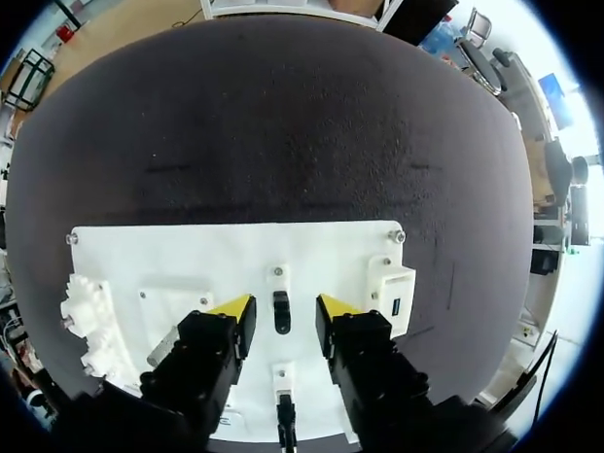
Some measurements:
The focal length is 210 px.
Which has the larger distance to the camera, the small black USB connector at (x=281, y=313) or the white plastic practice board at (x=170, y=253)? -> the white plastic practice board
How far does the camera sit from the white socket block at (x=392, y=289)? -> 120 mm
Is the spot at (x=458, y=276) or the spot at (x=300, y=116) the nearer one? -> the spot at (x=300, y=116)
Find the distance between the spot at (x=344, y=96) and the camera. -> 140 mm
If I'm looking through this camera, how far away is the spot at (x=266, y=218)? -> 134 mm
